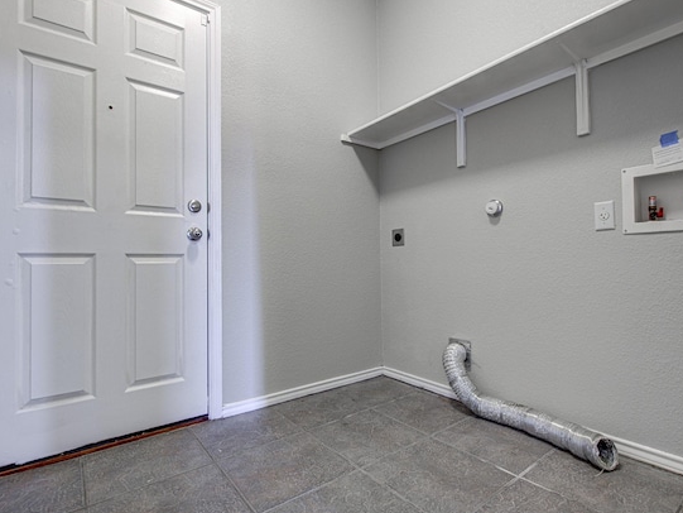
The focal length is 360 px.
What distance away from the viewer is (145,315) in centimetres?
170

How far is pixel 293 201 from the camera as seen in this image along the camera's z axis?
214 cm

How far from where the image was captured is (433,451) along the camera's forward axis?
1.47 meters

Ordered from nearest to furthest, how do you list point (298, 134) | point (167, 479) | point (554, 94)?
point (167, 479)
point (554, 94)
point (298, 134)

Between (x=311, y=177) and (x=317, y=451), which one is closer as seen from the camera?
(x=317, y=451)

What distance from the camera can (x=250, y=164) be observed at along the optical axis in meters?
2.00

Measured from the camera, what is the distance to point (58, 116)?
1.53m

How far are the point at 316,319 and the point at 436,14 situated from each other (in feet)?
6.39

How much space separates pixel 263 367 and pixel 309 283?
1.76 feet

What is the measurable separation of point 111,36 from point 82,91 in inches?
11.5

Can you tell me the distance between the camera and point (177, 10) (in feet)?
5.89

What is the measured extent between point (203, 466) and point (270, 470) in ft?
0.88

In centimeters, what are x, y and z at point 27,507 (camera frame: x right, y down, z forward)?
(-101, 81, 122)

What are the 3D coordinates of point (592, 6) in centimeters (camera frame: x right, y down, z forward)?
(105, -104, 148)

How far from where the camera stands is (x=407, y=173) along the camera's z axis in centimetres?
234

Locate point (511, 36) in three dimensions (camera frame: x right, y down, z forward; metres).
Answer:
(0.85, -1.09, 1.77)

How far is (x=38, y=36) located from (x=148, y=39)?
41 centimetres

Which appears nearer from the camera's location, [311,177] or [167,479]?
[167,479]

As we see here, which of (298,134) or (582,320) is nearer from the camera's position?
(582,320)

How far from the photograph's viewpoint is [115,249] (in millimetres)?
1636

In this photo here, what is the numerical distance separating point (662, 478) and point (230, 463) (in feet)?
5.16

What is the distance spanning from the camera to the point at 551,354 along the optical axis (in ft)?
5.35

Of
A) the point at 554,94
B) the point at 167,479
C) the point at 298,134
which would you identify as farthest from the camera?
the point at 298,134
